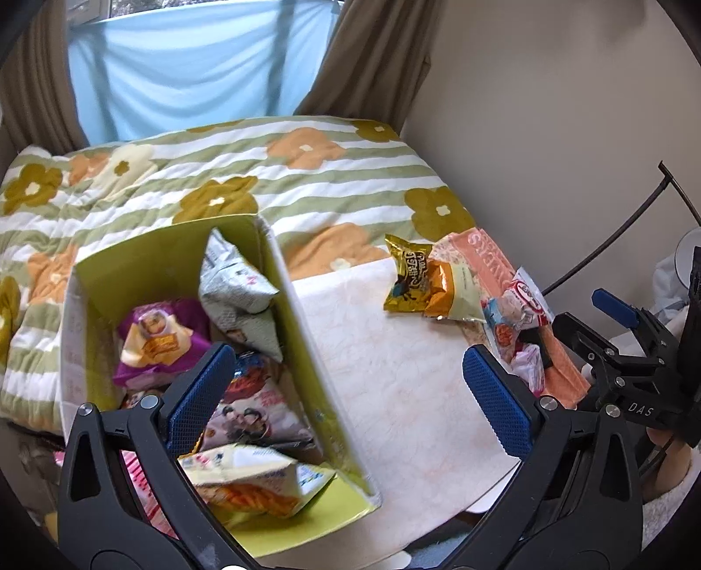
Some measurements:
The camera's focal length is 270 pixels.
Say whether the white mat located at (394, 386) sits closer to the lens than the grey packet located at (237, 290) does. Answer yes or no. no
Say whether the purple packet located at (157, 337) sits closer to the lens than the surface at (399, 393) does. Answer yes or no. yes
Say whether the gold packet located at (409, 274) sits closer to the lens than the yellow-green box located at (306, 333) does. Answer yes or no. no
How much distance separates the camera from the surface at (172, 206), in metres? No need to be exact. 0.66
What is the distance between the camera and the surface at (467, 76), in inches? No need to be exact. 32
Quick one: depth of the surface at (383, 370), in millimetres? 332
